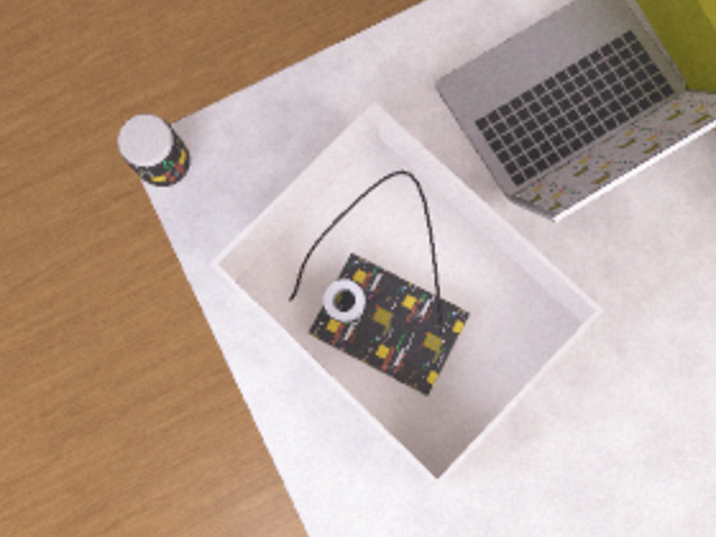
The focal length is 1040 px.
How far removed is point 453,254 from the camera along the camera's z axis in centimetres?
142.6

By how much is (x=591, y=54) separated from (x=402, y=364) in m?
0.52

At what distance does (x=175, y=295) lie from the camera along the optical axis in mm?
2203

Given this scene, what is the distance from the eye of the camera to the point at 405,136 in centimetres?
134.2

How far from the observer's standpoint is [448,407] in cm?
138.6

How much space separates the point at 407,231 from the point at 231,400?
84.8 cm

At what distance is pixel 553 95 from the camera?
1.45 m

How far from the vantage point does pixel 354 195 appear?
57.22 inches

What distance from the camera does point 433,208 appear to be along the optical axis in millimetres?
1441

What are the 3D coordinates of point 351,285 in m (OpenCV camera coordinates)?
(-0.008, 0.022, 1.383)

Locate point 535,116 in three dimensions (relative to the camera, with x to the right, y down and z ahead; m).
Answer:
(0.250, -0.214, 1.445)

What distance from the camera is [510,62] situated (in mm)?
1465

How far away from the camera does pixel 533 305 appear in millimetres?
1404

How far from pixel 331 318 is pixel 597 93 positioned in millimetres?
490

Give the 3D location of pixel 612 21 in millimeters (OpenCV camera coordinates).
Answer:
(365, -354, 1465)
